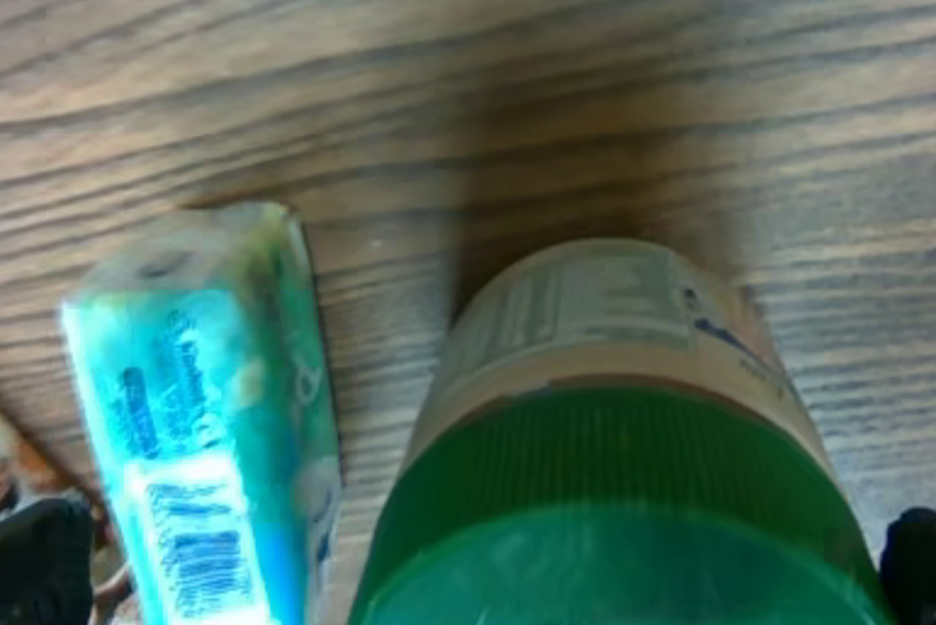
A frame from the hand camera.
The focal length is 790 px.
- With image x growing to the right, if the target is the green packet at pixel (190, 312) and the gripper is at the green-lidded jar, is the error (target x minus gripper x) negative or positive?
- negative
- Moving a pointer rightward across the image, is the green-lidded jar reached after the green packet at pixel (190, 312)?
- yes
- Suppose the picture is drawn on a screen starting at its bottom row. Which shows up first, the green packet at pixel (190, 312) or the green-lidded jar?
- the green-lidded jar
